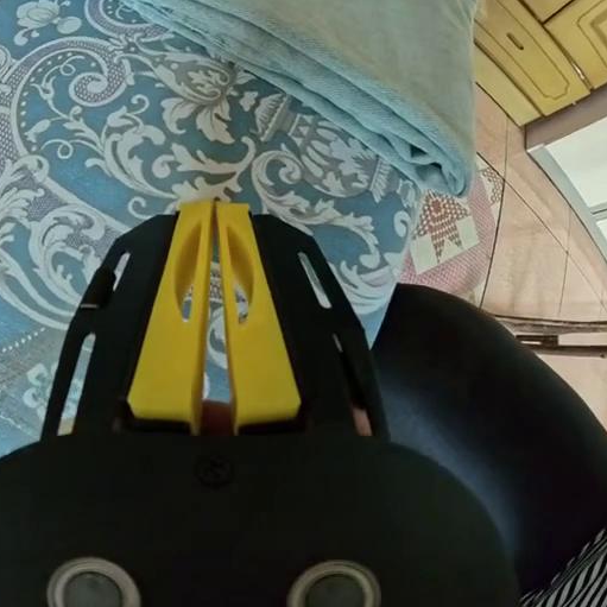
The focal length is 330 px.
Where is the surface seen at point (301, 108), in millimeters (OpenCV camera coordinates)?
(4, -127, 198)

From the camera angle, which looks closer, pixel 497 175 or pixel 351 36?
pixel 351 36

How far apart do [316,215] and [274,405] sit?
155 millimetres

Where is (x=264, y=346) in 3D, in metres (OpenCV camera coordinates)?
(-0.009, 0.010, 0.079)

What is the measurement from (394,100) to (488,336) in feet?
0.603

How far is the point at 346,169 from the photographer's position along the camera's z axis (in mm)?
211

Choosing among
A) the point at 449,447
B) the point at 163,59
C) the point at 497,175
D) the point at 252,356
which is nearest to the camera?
the point at 252,356

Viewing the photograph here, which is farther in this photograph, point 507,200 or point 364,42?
point 507,200

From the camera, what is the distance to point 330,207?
0.685ft

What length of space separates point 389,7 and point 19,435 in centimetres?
39.4

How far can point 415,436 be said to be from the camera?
0.764 ft

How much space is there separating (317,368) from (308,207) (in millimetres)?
146

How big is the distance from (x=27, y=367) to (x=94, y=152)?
0.444 feet

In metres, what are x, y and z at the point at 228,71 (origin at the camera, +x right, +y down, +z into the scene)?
(-0.043, -0.151, 0.180)

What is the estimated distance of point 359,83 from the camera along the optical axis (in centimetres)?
16.8

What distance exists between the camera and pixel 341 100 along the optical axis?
0.179m

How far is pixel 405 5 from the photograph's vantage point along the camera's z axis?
0.659 feet

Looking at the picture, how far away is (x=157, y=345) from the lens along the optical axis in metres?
0.072

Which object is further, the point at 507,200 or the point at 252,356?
the point at 507,200

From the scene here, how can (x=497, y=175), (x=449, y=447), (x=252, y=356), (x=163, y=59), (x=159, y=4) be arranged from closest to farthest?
1. (x=252, y=356)
2. (x=159, y=4)
3. (x=163, y=59)
4. (x=449, y=447)
5. (x=497, y=175)

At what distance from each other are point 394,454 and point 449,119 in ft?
0.718

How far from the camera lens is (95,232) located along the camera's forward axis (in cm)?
15.9

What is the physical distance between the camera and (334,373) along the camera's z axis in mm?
77
